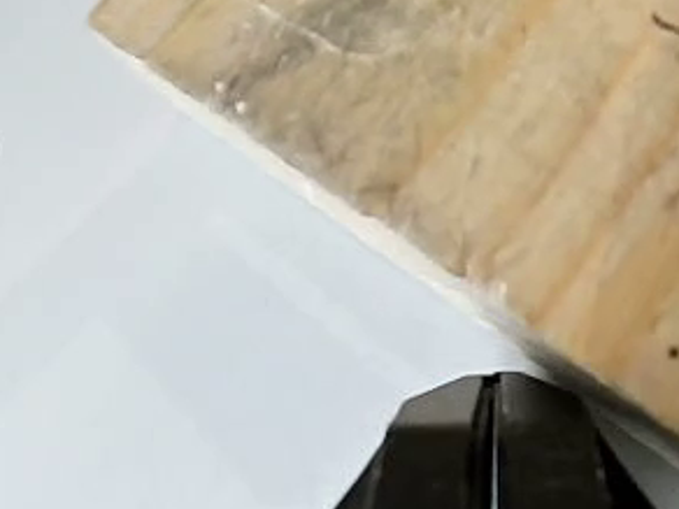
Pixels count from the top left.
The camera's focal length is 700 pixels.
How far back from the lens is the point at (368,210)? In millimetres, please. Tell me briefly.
Measured from the camera, the point at (368,210) is 95 millimetres away.
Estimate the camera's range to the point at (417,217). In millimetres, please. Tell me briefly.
From the viewpoint of this photo, the point at (417,217) is 90 millimetres away.
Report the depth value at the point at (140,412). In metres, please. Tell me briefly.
Relative to the camera, the point at (140,412) sits at a depth of 0.137 metres.
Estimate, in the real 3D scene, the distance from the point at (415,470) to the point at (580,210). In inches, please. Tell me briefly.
Taking depth into account, the point at (415,470) and the point at (580,210) are 1.3 inches apart.
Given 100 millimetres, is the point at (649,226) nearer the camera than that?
Yes.
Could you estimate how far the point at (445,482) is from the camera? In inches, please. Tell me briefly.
Seen from the camera, the point at (445,482) lies at a depth of 2.6 inches.
